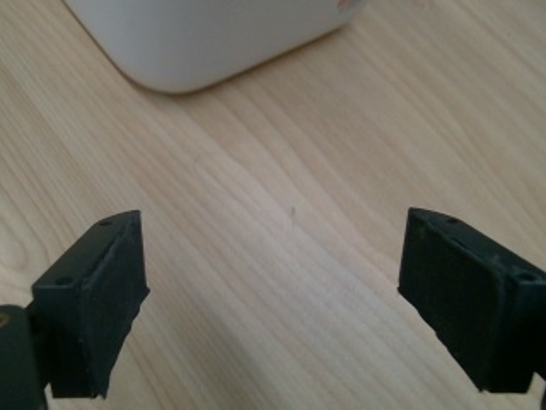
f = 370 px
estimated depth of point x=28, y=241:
13.8 cm
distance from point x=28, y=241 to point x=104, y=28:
9.9 cm
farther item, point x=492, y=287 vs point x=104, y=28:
Point x=104, y=28
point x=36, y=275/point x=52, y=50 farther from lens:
Point x=52, y=50
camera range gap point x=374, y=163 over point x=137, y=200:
4.8 cm
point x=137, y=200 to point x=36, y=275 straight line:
4.9 cm
